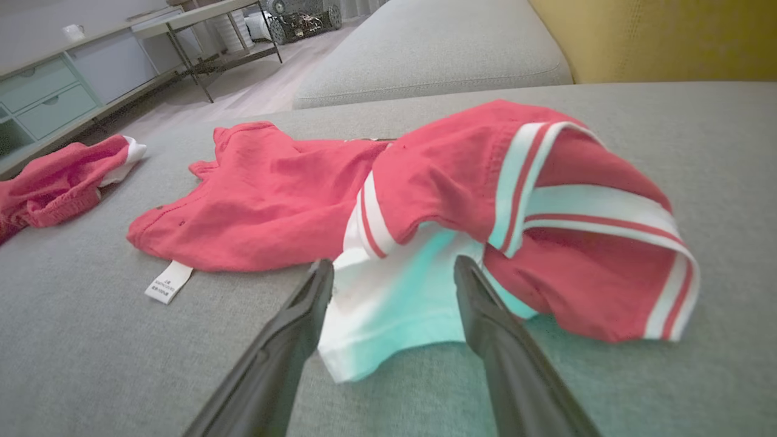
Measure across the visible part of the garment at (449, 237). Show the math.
Physical span ≈ 30.9 cm
Edge pixels: (182, 262), (672, 218)
Apparent span = √((672 − 182)² + (262 − 218)²) = 492 px
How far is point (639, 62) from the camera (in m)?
0.410
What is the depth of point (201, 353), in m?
0.187
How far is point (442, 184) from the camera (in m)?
0.122
